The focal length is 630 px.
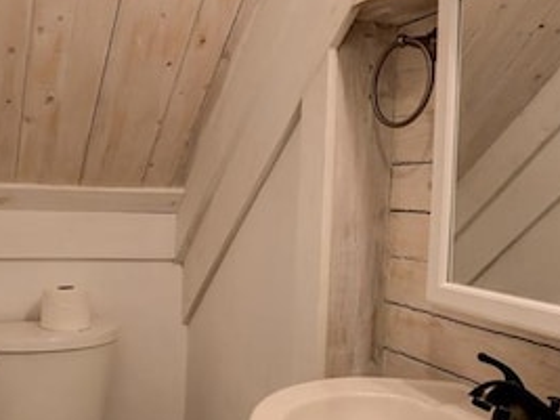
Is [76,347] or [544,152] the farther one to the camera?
[76,347]

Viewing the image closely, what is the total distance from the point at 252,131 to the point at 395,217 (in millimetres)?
444

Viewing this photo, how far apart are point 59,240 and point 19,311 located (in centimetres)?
27

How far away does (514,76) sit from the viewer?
1131 millimetres

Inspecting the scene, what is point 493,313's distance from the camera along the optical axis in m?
1.06

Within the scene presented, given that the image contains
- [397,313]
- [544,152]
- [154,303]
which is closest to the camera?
[544,152]

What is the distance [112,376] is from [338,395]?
3.76 feet

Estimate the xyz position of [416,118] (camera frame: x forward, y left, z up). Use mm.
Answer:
(1399, -263, 187)

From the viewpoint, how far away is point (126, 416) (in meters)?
2.14

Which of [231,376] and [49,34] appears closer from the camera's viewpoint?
[49,34]

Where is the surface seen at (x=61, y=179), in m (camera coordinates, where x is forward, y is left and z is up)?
(1.93, 0.70, 0.10)

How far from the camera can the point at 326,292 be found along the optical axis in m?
1.39

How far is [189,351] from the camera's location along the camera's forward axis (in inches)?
86.4

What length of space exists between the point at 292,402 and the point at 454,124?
0.55m

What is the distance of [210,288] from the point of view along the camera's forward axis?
2.03m

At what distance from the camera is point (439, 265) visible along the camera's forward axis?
1.16m

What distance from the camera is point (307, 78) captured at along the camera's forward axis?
1.45 meters

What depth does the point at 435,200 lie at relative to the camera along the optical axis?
1.17 meters

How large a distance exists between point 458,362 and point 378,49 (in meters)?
0.66

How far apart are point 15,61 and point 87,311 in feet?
2.54

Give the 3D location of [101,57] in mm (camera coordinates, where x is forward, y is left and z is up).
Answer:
(1617, 471, 402)

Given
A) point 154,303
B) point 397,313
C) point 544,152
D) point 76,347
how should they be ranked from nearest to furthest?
point 544,152
point 397,313
point 76,347
point 154,303

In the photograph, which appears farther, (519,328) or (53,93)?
(53,93)
